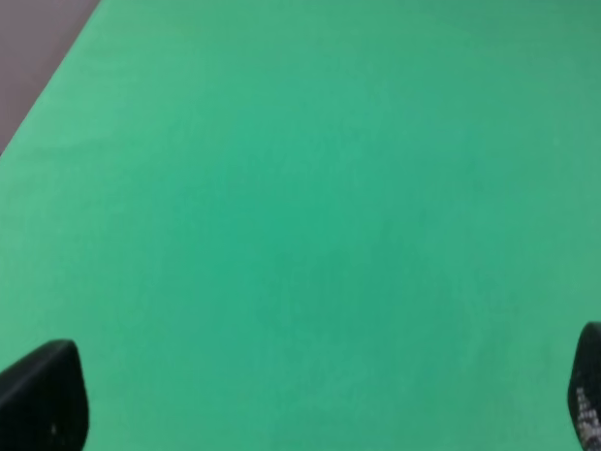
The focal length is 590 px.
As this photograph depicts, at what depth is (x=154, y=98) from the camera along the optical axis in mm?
476

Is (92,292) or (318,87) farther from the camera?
(318,87)

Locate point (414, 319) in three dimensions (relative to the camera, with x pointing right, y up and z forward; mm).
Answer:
(74, -61, 385)

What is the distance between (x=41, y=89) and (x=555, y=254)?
16.30 inches

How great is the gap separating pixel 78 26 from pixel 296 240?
0.284 m

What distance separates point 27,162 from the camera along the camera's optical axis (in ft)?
1.434

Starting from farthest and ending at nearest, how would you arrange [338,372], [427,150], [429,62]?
[429,62] → [427,150] → [338,372]

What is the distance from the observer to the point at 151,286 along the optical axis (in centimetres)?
38.8

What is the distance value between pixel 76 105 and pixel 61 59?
0.184 ft

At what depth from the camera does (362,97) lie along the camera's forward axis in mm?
488

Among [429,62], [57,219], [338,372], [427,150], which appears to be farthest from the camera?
[429,62]

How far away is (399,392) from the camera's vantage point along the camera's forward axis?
14.12 inches

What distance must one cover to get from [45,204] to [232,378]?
0.186m

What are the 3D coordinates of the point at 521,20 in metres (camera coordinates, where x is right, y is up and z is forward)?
(0.203, 0.188, 0.548)

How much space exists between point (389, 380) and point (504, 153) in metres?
0.210

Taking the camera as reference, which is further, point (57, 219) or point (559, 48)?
point (559, 48)

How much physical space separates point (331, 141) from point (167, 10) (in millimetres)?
203

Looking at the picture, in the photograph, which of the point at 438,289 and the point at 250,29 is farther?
the point at 250,29

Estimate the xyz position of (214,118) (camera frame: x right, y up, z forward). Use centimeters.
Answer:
(-6.8, 8.5, 46.8)

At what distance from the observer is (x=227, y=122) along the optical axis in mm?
466

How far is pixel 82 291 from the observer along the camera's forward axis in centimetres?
38.4

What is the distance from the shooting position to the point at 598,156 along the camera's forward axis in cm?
46.6

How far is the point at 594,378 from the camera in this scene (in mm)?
100
